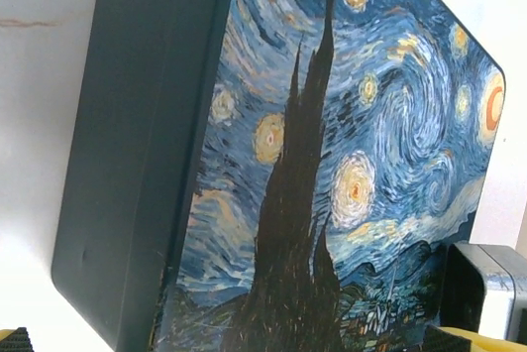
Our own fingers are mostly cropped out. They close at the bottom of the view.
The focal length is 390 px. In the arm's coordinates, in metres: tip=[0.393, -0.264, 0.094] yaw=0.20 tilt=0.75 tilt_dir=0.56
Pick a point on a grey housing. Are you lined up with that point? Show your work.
Grey housing: pixel (494, 298)
Where the gripper would land if it went straight down: (215, 343)
Gap right in the image ~ 0.096 m
Gap up in the image ~ -0.007 m (measured in the arm's xy plane; from this camera angle, the point appears above the landing spot)
Image right, in the arm's axes = (cos(yaw), sin(yaw)) = (cos(0.20), sin(0.20)) = (0.980, 0.199)
Image up, in the arm's axes = (-sin(yaw), cos(yaw)) = (-0.199, 0.980)
Move = gap right * image right + gap up * image up = 0.096 * (0.980, 0.199) + (-0.007) * (-0.199, 0.980) = (0.095, 0.012) m
Target = tip + move = (0.393, -0.264) + (0.095, 0.012) = (0.488, -0.252) m
Distance to move = sqrt(0.095**2 + 0.012**2) = 0.096 m
Lined up (within 0.02 m)? 0.096 >= 0.02, so no
